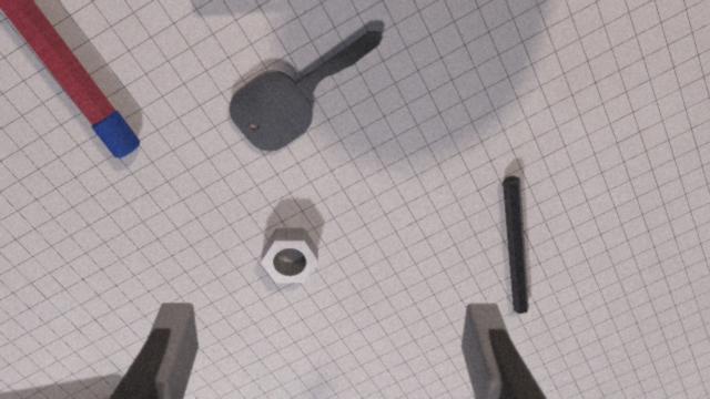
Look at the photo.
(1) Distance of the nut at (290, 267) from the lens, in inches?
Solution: 9.4 in.
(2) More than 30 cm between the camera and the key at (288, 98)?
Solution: No.
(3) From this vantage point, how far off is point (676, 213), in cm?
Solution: 24.6 cm.
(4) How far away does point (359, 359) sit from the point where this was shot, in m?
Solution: 0.269 m.
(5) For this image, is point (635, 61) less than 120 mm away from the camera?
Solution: No.
